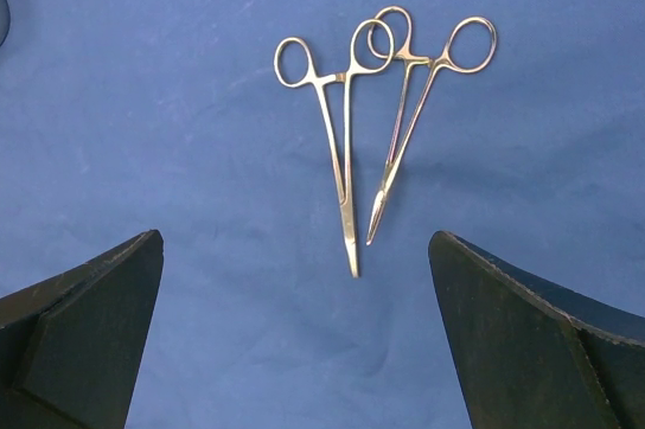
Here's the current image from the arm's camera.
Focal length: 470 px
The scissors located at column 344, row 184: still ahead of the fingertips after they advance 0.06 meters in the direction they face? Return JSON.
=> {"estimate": true}
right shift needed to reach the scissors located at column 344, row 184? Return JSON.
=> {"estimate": true}
